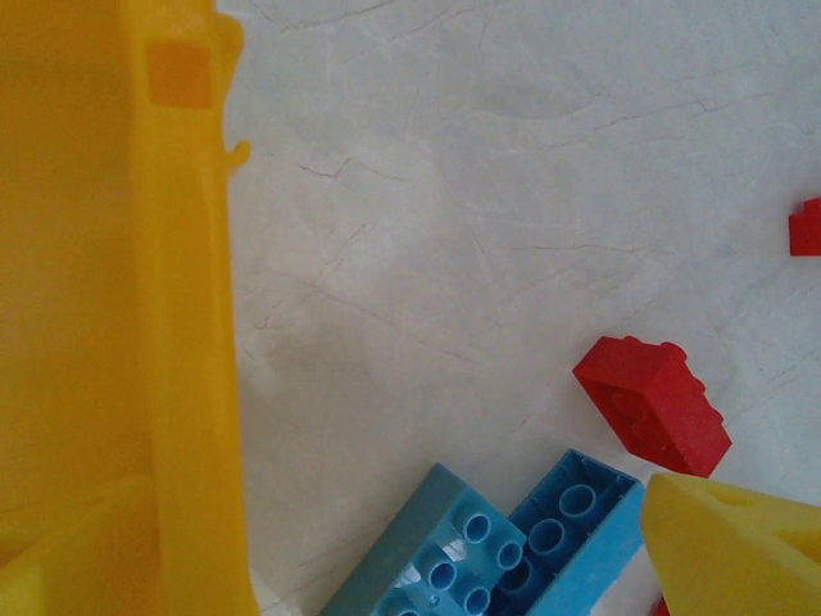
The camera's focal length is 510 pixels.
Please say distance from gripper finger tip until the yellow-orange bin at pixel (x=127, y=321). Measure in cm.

7.9 cm, roughly.

